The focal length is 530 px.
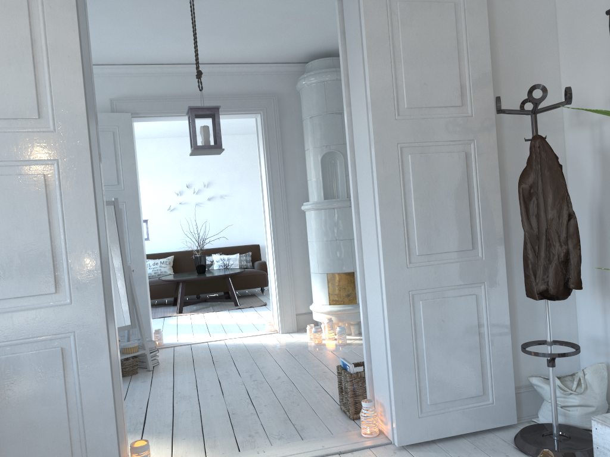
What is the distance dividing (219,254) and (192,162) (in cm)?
172

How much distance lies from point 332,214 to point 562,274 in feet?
9.71

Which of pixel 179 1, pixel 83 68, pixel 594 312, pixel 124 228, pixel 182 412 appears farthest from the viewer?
pixel 124 228

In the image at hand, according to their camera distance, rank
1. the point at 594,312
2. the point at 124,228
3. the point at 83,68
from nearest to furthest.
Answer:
the point at 83,68 < the point at 594,312 < the point at 124,228

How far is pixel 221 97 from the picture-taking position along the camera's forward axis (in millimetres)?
5372

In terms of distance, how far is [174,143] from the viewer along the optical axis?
9174 mm

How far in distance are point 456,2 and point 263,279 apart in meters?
6.42

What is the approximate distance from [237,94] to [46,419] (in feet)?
13.1

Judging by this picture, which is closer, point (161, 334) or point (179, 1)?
point (179, 1)

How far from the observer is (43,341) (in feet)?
7.10

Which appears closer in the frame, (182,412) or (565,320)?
(565,320)

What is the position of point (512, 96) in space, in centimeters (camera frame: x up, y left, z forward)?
(75, -109, 279)

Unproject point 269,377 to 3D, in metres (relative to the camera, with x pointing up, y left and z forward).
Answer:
(-1.05, 0.27, 3.99)

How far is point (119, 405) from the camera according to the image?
8.02 ft

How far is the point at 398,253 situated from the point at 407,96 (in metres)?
0.76

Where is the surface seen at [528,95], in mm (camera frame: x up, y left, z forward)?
(622, -974, 2300)

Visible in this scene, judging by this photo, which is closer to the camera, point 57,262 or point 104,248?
point 57,262

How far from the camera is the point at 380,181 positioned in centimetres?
253

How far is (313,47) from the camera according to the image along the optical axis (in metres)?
5.08

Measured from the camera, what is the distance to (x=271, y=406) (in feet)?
10.9

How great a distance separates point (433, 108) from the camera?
260 cm

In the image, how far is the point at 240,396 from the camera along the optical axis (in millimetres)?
3593

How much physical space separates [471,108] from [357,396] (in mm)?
1688
